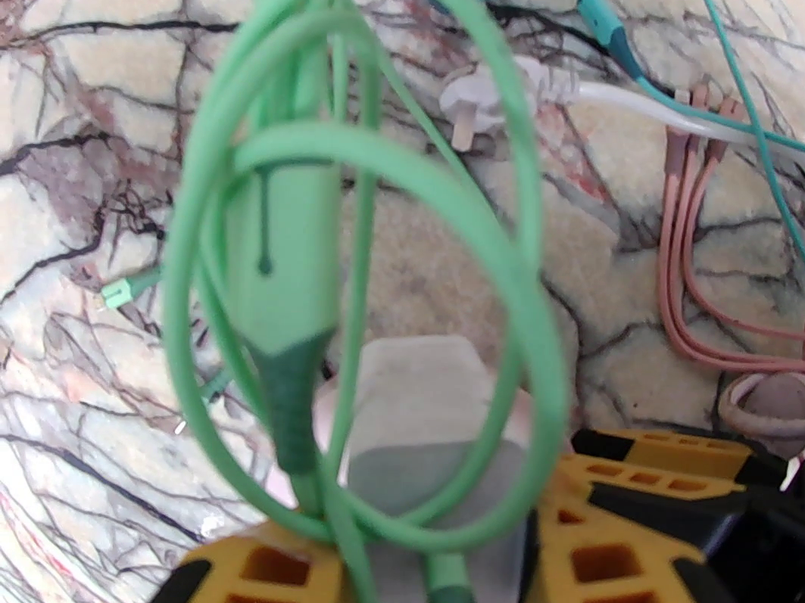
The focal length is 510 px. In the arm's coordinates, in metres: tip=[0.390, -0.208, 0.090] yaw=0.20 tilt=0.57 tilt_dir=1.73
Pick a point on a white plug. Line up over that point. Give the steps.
White plug: at (424, 417)
Where the gripper would land: (416, 501)
Error right in the image ≈ 0.001 m
Error up in the image ≈ 0.019 m
Image right, in the arm's axes = (cos(yaw), sin(yaw)) = (cos(0.20), sin(0.20)) = (0.980, 0.199)
Image up, in the arm's axes = (-sin(yaw), cos(yaw)) = (-0.199, 0.980)
Move = error right * image right + error up * image up = 0.001 * (0.980, 0.199) + 0.019 * (-0.199, 0.980) = (-0.003, 0.019) m
Goal = tip + move = (0.390, -0.208) + (-0.003, 0.019) = (0.387, -0.189) m
Distance to move = sqrt((-0.003)^2 + 0.019^2) = 0.019 m
Lined up before moving (within 0.02 m)? 0.019 < 0.02, so yes
